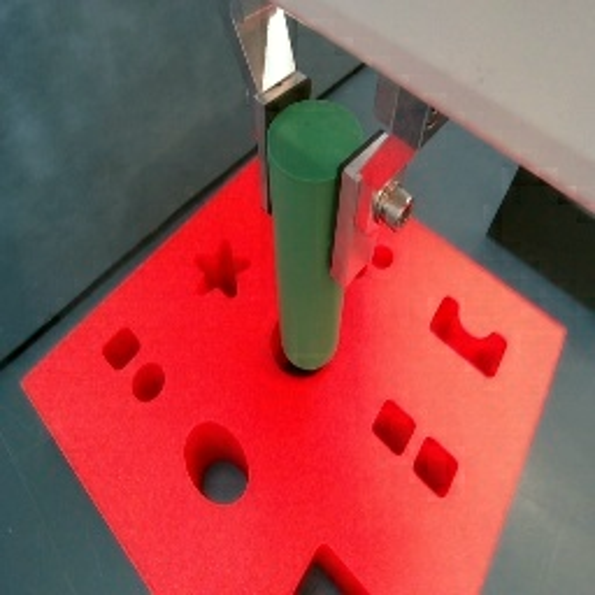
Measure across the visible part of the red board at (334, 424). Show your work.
Physical size ≈ 25.0 cm
Endpoints: (73, 333), (514, 487)
Size in the image = √((514 - 73)² + (487 - 333)²) = 467 px
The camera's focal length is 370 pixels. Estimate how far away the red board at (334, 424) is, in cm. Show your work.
Depth = focal length · physical size / size in the image = 370 · 25.0 / 467 = 19.8 cm
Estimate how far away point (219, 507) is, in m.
0.174
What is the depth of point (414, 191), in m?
0.349
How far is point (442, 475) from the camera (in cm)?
19.4
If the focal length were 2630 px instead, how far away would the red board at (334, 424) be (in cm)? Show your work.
Depth = focal length · physical size / size in the image = 2630 · 25.0 / 467 = 140.8 cm
